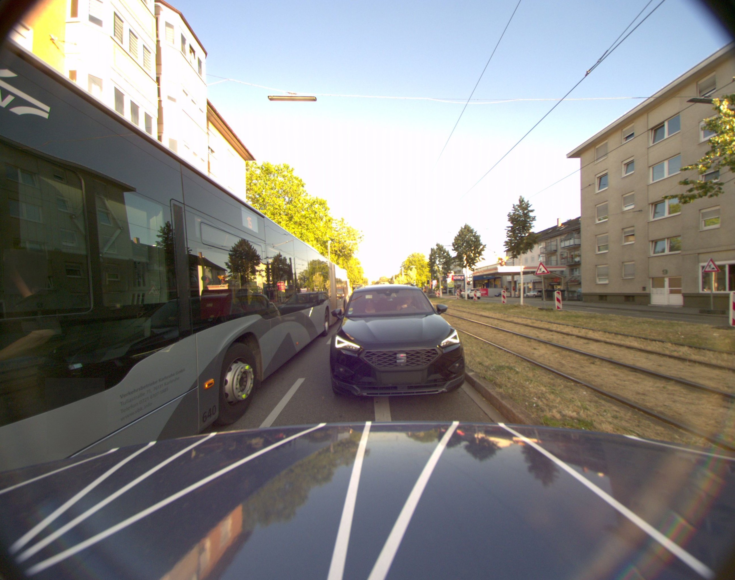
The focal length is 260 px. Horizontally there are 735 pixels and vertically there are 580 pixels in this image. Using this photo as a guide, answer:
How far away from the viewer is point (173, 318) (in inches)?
83.6

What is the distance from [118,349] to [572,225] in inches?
2436

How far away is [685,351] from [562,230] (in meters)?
53.2

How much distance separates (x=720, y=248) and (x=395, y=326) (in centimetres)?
2309

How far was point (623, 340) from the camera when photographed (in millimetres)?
7589

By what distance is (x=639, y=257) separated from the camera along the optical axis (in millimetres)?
19502

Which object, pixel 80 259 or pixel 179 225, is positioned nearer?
pixel 80 259

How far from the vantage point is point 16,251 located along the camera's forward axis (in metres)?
1.21

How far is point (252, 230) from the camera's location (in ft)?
12.5

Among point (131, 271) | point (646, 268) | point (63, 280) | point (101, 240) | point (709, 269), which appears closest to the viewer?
point (63, 280)

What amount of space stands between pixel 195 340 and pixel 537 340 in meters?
8.57

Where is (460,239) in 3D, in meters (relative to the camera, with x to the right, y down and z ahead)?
(9.79, -5.70, 27.52)

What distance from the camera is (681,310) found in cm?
1603

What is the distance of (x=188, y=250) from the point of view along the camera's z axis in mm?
2362

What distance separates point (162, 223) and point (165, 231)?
0.07 m

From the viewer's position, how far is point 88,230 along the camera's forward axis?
1.64 m

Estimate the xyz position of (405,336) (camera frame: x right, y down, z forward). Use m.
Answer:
(0.50, 0.60, 3.54)

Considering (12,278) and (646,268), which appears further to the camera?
(646,268)

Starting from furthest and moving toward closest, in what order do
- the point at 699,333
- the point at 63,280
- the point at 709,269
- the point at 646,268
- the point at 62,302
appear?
the point at 646,268, the point at 709,269, the point at 699,333, the point at 63,280, the point at 62,302

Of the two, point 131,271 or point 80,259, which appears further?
point 131,271

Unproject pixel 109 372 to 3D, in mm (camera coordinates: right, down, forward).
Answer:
(-1696, 523, 1687)

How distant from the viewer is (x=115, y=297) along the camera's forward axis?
5.89 ft

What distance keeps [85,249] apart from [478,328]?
1063 centimetres
